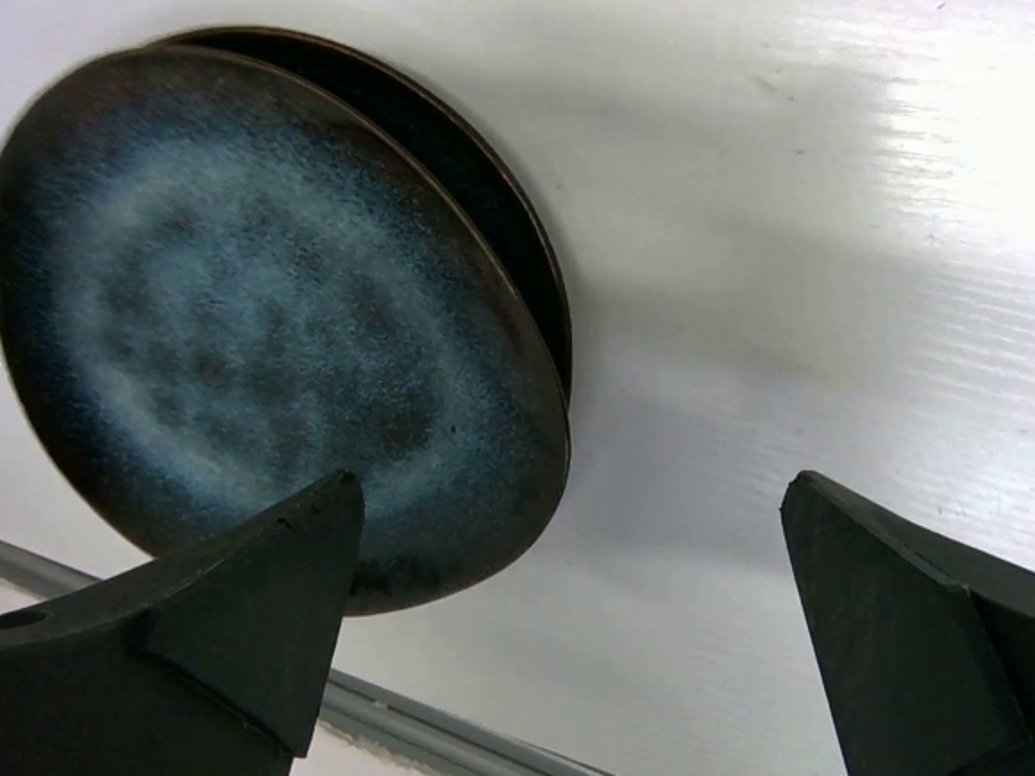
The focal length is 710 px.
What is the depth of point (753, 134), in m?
0.172
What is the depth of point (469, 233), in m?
0.166
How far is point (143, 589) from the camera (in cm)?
8.4
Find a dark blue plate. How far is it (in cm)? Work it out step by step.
Pixel: (252, 308)
Edge pixels: (73, 74), (441, 595)
Span in pixels = sqrt((441 - 73)^2 + (595 - 74)^2) = 638 px
Physical span ≈ 17.7 cm
Distance = focal length * physical span / span in pixels = 710 * 17.7 / 638 = 19.7 cm
